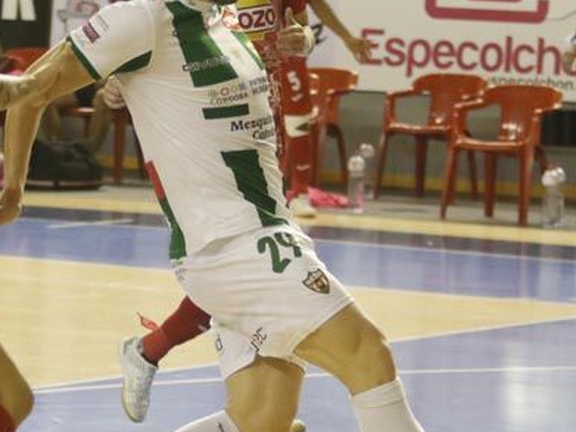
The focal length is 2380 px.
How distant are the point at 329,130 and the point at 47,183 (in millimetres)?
2765

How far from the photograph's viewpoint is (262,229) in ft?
22.3

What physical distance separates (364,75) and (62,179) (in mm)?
3024

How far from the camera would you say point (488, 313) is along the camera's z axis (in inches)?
567

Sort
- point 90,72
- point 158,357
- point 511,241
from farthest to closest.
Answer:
point 511,241
point 158,357
point 90,72

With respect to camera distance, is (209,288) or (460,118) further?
(460,118)

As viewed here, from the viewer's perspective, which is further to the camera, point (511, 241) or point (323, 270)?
point (511, 241)

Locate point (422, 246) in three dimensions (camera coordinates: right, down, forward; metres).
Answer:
(1.04, 0.24, 18.46)

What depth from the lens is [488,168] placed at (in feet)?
69.7

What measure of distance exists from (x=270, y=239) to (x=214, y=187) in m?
0.23

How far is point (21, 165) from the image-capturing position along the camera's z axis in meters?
6.72

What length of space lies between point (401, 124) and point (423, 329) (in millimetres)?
8956

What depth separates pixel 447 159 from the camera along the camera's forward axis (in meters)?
22.0

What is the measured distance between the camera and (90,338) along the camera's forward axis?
1251 cm

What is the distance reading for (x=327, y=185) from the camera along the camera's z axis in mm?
23459

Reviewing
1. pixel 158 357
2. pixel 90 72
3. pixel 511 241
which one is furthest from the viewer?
pixel 511 241

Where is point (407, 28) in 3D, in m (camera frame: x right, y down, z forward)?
(1.12, -1.75, 22.38)

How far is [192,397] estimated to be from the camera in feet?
35.8

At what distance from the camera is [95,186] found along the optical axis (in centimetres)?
2270

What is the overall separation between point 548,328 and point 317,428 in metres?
3.96

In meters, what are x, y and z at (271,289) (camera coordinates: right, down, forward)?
(-0.05, 0.21, 6.68)

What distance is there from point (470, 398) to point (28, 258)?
602cm
